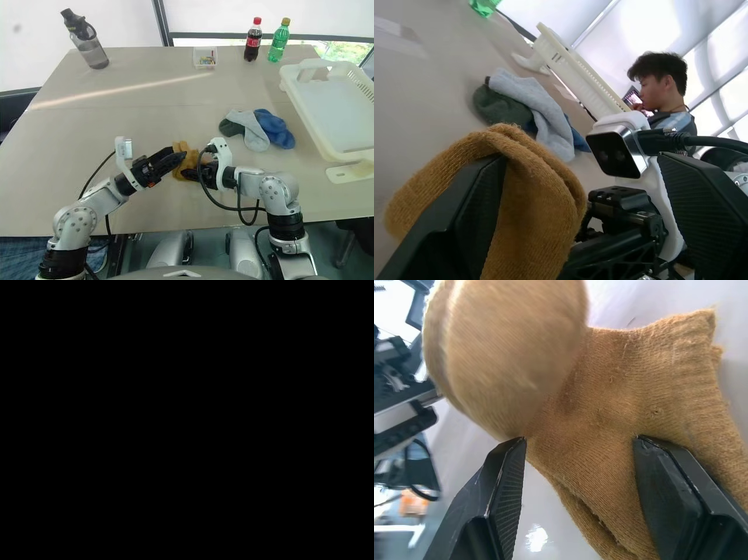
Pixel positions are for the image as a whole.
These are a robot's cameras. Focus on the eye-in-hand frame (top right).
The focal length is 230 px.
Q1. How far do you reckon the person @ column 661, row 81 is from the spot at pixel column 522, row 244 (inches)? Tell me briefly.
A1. Around 39.9 inches, point to point.

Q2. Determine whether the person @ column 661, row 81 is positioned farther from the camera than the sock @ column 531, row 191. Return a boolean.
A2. True

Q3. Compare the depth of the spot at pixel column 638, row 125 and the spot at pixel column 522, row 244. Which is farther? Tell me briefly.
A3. It's the spot at pixel column 638, row 125.

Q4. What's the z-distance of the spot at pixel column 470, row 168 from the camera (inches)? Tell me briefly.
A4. Roughly 3.0 inches from the viewpoint.

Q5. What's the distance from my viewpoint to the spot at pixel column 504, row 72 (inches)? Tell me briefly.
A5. Roughly 11.1 inches from the viewpoint.

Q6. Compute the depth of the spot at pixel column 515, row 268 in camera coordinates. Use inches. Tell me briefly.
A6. Around 3.8 inches.

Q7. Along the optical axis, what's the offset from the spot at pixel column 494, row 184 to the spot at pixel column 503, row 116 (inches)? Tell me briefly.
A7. 6.8 inches more distance.

